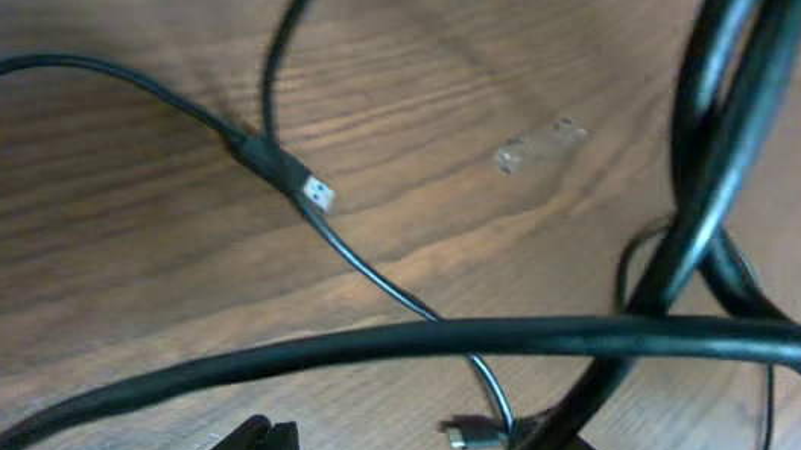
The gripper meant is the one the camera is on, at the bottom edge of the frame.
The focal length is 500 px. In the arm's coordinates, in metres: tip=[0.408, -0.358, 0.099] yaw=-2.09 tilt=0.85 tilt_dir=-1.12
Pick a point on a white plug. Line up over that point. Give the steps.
White plug: at (318, 192)
Going straight down, the gripper lands at: (250, 410)
Offset right in the image: about 0.020 m
Offset up in the image: about 0.088 m
Image right, in the arm's axes = (cos(yaw), sin(yaw)) = (cos(-2.09), sin(-2.09)) = (-0.496, -0.868)
Image up, in the arm's axes = (-sin(yaw), cos(yaw)) = (0.868, -0.496)
Move = offset right * image right + offset up * image up = 0.020 * (-0.496, -0.868) + 0.088 * (0.868, -0.496) = (0.066, -0.061) m
Target = tip + move = (0.408, -0.358) + (0.066, -0.061) = (0.474, -0.419) m
Length of the move = sqrt(0.066^2 + (-0.061)^2) = 0.090 m
Lined up to begin with (within 0.02 m)? 0.090 >= 0.02, so no
